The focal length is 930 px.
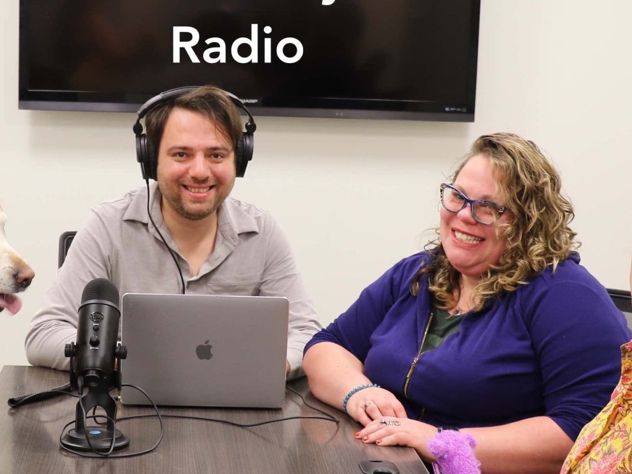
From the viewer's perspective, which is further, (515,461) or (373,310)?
(373,310)

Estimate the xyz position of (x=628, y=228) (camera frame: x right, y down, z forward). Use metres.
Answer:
(1.33, -0.04, 4.15)

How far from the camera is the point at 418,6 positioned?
3876 millimetres

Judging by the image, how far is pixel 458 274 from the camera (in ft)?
6.61

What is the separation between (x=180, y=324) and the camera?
1.71 m

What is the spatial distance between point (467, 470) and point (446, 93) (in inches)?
101

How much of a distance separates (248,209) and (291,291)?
0.80ft

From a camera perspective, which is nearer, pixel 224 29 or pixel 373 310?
pixel 373 310

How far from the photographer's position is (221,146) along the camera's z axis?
7.24ft

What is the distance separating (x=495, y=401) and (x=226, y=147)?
0.86m

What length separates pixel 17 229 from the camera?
3.84 meters

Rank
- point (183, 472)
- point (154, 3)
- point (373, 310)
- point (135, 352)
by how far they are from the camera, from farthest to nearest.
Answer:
point (154, 3)
point (373, 310)
point (135, 352)
point (183, 472)

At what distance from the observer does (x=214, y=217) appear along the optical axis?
231 cm

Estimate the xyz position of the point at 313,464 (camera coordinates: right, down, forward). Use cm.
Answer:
(0, 38, 155)

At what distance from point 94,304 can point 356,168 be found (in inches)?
99.5

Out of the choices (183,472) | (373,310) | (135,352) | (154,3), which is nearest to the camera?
(183,472)

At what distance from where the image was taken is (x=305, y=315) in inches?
90.0

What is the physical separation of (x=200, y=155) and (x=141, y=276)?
328 millimetres

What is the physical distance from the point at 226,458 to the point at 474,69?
2713 mm

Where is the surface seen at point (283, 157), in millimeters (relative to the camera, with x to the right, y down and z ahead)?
(-136, -333, 3938)

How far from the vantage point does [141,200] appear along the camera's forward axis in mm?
2277

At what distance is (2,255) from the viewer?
1864 millimetres

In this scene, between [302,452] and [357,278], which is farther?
[357,278]
